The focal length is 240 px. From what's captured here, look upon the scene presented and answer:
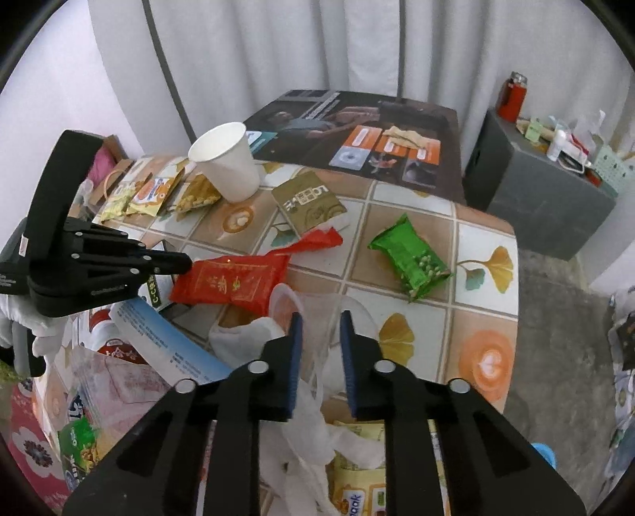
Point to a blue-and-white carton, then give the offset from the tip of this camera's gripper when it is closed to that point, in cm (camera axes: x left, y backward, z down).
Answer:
[166,341], offset (9.6, 0.7, 1.2)

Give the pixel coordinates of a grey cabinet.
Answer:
(544, 198)

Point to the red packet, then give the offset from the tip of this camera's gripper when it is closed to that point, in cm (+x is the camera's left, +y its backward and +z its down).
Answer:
[232, 282], offset (8.1, -7.9, -1.9)

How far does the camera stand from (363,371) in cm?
8.0

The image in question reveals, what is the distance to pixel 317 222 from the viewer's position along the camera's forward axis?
0.226 m

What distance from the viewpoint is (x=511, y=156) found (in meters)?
0.480

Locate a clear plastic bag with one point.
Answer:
[317,301]

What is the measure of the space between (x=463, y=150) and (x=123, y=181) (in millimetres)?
1117

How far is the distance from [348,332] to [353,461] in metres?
0.102

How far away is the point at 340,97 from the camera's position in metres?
0.596

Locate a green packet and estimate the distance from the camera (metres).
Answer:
(410, 258), 0.200 metres

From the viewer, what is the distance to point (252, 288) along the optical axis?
0.204 metres

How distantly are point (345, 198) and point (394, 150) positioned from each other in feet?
0.736

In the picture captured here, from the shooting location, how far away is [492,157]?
1.997 feet

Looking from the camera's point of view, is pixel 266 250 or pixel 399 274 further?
pixel 266 250

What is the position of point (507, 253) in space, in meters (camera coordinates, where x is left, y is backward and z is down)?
(-0.200, -0.209, -0.009)

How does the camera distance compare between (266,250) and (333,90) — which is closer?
(266,250)

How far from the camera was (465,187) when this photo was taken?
2.896 ft

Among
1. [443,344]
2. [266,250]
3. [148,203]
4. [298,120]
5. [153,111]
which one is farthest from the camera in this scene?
[153,111]

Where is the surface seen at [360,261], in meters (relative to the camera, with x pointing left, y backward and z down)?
(-0.037, -0.229, 0.000)

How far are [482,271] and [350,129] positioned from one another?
406 millimetres

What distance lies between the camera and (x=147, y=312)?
0.135 meters
